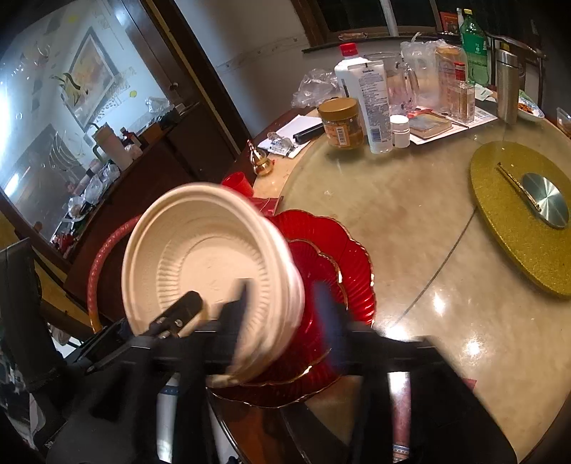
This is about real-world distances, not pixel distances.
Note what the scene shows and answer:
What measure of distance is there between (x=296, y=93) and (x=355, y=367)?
28.51 inches

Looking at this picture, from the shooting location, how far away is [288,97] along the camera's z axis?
1.46 m

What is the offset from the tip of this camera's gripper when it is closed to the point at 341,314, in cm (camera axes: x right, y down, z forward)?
(2.5, 0.0, -3.8)

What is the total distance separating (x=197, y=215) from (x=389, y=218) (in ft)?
0.80

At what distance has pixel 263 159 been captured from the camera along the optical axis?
1.430 feet

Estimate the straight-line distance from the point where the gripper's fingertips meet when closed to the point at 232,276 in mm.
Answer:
65

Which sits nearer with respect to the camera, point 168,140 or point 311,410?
point 311,410

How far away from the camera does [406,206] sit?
0.28 m

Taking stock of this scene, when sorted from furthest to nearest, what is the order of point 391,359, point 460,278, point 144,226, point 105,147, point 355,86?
point 105,147
point 355,86
point 460,278
point 144,226
point 391,359

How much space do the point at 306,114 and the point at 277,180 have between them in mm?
289

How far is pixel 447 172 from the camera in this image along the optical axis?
0.28m

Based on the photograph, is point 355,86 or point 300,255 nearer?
point 300,255

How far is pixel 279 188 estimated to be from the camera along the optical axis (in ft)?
1.34

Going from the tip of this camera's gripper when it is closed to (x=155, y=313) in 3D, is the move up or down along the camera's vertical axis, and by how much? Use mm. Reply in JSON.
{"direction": "down", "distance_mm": 33}

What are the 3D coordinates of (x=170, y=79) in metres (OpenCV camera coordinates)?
(-0.728, -0.991, 1.027)

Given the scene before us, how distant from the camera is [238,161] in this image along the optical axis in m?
0.54

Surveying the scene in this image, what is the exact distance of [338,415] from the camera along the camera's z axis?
16.1 cm

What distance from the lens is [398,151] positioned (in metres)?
0.35

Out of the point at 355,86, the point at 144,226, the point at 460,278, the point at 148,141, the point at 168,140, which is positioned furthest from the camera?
the point at 168,140

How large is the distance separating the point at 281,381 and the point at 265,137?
0.58m

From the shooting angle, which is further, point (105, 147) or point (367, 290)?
point (105, 147)

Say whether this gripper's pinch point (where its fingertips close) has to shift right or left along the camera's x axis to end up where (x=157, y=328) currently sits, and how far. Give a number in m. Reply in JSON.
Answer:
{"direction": "left", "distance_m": 0.078}

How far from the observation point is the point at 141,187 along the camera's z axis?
0.87 m

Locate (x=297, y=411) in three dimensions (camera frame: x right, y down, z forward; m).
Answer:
(0.015, 0.189, 0.177)

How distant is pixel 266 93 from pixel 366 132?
1492 millimetres

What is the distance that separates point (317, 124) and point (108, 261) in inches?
36.15

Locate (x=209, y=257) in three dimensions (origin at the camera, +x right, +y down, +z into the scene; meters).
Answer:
(-0.064, 0.022, 0.186)
